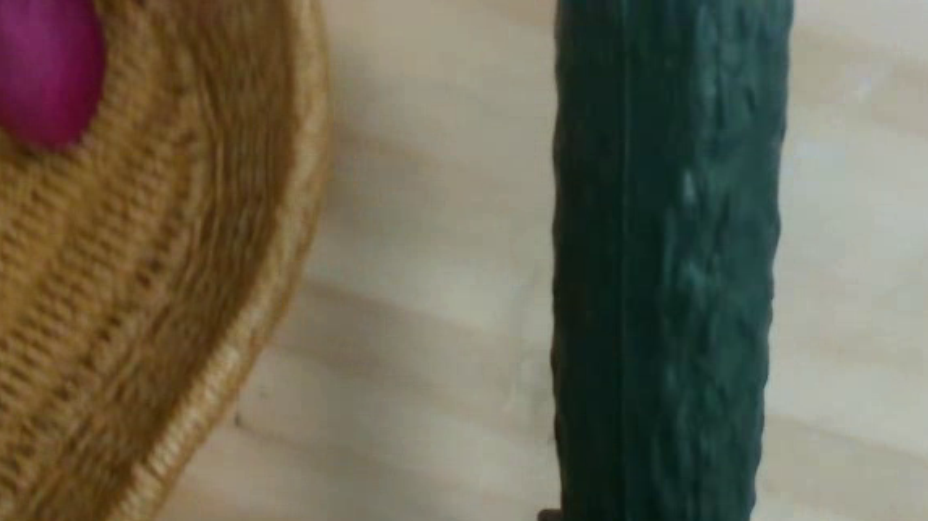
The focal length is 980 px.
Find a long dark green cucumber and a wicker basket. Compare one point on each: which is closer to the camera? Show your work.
Long dark green cucumber: pixel (669, 322), depth ≈ 13.3 cm
Wicker basket: pixel (109, 406), depth ≈ 28.4 cm
Compare the depths: 13.3 < 28.4
Closer: long dark green cucumber
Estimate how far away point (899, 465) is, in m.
0.30
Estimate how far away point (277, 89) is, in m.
0.25
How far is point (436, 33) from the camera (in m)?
0.30
